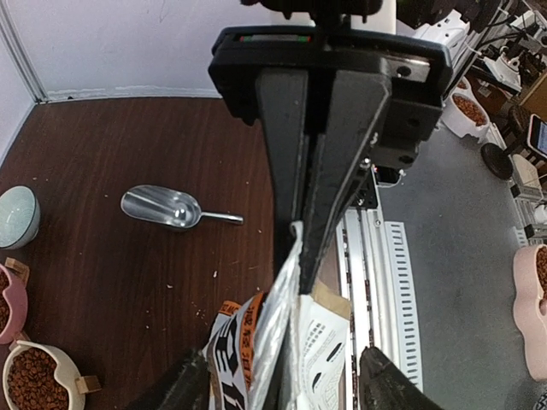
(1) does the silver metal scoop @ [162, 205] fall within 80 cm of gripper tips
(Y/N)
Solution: Y.
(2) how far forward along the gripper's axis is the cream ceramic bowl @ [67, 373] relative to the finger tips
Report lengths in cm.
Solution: Still 8.3 cm.
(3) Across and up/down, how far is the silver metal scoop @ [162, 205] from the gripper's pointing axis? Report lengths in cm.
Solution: You'd move 16.9 cm to the left and 5.8 cm down.
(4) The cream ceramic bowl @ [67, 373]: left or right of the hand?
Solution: The cream ceramic bowl @ [67, 373]? left.
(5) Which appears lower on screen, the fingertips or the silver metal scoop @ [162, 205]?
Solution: In the picture, the fingertips appear lower than the silver metal scoop @ [162, 205].
